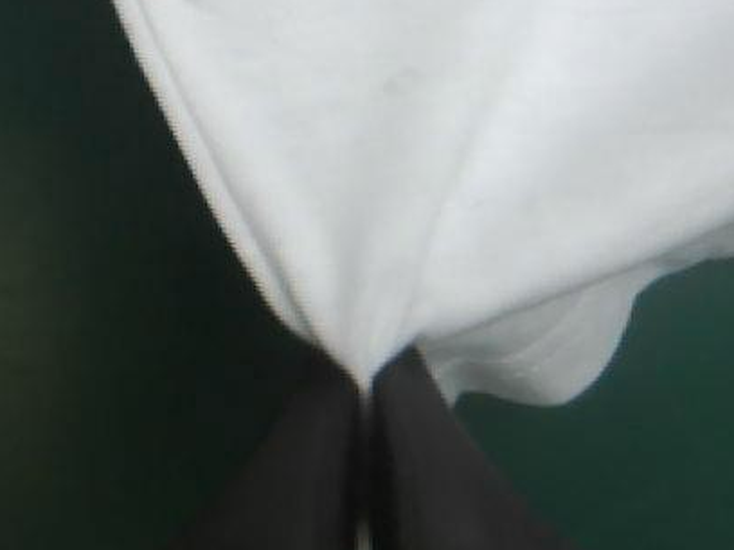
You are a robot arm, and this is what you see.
I'd like the distance from the camera to point column 297, row 496. A rough figure will do. Answer in a sentence.
The camera sees point column 297, row 496 at a depth of 3 inches.
Which object has the greater depth, point column 439, row 482 or point column 161, row 256? Answer in a sentence.
In this photo, of point column 439, row 482 and point column 161, row 256, the more distant one is point column 161, row 256.
which of point column 157, row 47 and point column 117, row 385 does the camera see from farther away
Answer in a sentence.
Of point column 157, row 47 and point column 117, row 385, the one with the larger depth is point column 117, row 385.
I need the actual distance from point column 17, row 252 to point column 161, row 256, not the on-screen one. A rough figure will do. Answer in a sentence.
The actual distance between point column 17, row 252 and point column 161, row 256 is close to 1 inch.
Distance between point column 599, row 31 and point column 439, row 482 please
A rough figure will do. Reply in plain English.
Straight-line distance, point column 599, row 31 to point column 439, row 482: 4 inches.
Estimate how far from the lens point column 599, row 31 is. A rough figure will do. Answer in a sentence.
The camera is separated from point column 599, row 31 by 6 inches.
